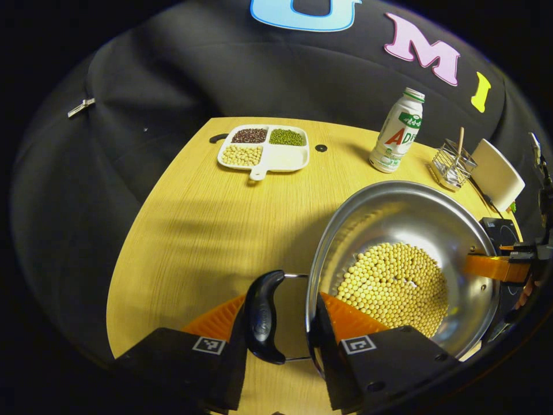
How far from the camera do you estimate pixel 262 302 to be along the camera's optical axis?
10.2 cm

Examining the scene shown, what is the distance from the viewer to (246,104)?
0.445 meters

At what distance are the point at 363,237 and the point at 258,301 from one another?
0.148 meters

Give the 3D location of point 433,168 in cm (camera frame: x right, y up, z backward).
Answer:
(39.1, 11.6, -32.7)

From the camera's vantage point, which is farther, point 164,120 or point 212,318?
point 164,120

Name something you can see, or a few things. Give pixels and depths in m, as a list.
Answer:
- desk (201, 230): 0.214 m
- pot (402, 230): 0.205 m

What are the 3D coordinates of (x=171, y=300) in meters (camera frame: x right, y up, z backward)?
(-0.115, -0.112, -0.152)

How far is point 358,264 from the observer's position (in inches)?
7.28

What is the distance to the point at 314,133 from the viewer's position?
407 mm

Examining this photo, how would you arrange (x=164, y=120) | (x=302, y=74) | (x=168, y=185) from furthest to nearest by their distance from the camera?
(x=164, y=120) → (x=302, y=74) → (x=168, y=185)

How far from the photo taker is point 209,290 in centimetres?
16.6

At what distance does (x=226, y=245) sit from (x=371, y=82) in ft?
2.034

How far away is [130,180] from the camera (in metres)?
0.451

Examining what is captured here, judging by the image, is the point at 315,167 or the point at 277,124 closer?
the point at 315,167

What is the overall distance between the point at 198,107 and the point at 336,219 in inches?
20.70

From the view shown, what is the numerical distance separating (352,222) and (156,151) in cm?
64.2

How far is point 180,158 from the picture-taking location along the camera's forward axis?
31.0 cm

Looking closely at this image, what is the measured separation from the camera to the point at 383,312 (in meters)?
0.145
